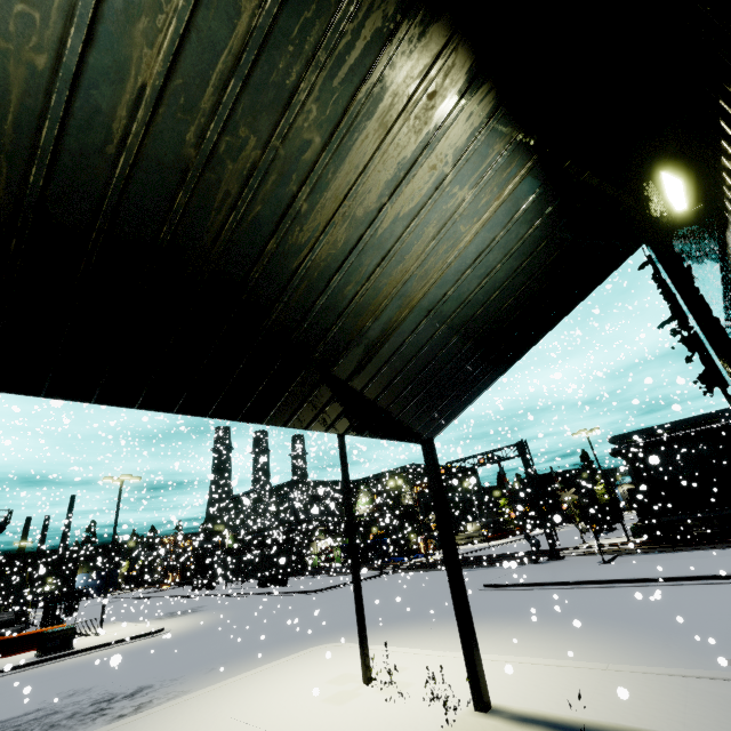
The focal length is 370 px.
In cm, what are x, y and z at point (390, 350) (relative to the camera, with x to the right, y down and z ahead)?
(42, -26, 619)

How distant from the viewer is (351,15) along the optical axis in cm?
300

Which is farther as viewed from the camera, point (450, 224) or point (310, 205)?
point (450, 224)

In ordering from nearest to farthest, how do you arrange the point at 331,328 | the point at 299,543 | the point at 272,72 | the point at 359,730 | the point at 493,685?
the point at 272,72
the point at 331,328
the point at 359,730
the point at 493,685
the point at 299,543

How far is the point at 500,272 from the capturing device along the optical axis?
5.95 m

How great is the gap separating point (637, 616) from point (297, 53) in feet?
56.7

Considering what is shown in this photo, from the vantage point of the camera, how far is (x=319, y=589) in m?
31.0

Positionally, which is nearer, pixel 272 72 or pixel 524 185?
pixel 272 72

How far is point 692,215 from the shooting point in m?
3.62

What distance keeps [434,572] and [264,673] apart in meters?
25.3

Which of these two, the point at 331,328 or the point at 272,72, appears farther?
the point at 331,328

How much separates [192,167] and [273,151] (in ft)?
2.45

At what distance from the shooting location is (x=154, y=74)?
2.78 m

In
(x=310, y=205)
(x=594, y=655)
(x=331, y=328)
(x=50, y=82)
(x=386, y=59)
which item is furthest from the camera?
(x=594, y=655)

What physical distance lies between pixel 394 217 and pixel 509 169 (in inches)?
64.9

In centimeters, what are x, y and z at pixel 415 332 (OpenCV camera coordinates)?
(83, -55, 614)

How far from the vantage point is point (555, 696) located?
7160 mm

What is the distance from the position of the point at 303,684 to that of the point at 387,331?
1007 centimetres

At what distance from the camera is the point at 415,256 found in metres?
5.01

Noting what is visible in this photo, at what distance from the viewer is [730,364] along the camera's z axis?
5.46 metres

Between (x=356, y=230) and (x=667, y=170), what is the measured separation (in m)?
2.90

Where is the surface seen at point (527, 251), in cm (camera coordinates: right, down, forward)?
(259, -182, 587)

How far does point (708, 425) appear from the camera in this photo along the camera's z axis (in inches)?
1549
